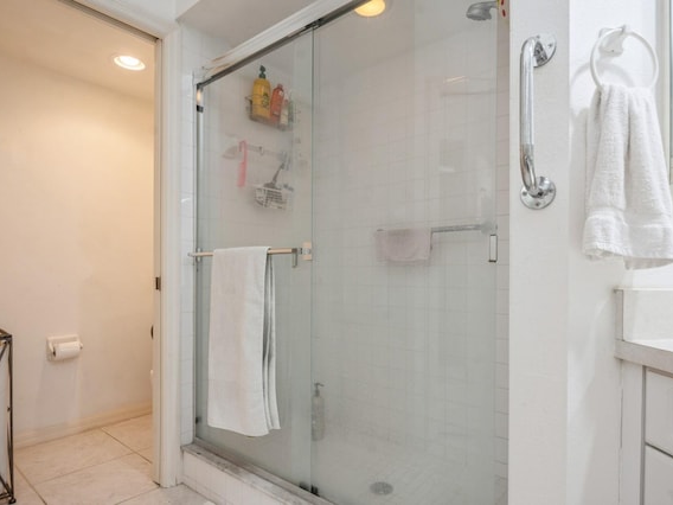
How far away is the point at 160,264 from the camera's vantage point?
72.6 inches

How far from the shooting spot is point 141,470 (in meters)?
1.93

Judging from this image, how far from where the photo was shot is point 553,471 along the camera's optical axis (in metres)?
0.70

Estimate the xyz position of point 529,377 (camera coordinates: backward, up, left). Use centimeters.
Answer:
(-74, -24, -37)

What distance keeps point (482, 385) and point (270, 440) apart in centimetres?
87

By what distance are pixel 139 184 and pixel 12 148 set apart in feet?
2.22

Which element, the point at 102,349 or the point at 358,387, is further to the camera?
the point at 102,349

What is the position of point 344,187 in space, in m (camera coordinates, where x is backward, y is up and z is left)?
(-1.57, 0.26, -0.03)

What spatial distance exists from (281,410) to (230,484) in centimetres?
36

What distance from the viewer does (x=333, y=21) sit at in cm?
150

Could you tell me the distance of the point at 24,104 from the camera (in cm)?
227

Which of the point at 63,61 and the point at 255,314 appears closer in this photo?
the point at 255,314

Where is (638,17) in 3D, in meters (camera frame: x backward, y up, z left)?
(-0.86, 0.52, -0.67)

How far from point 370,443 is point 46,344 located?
6.55ft

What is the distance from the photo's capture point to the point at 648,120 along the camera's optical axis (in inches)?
28.2

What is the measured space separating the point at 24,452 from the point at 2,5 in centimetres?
221

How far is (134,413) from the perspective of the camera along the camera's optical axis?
8.75 feet

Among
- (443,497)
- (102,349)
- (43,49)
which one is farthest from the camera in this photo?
(102,349)

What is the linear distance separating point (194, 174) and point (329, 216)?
770 mm

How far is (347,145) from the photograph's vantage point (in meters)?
1.61

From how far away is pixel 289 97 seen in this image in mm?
1660

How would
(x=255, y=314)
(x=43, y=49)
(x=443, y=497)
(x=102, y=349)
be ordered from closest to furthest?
1. (x=443, y=497)
2. (x=255, y=314)
3. (x=43, y=49)
4. (x=102, y=349)

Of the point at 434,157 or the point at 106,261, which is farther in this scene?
the point at 106,261
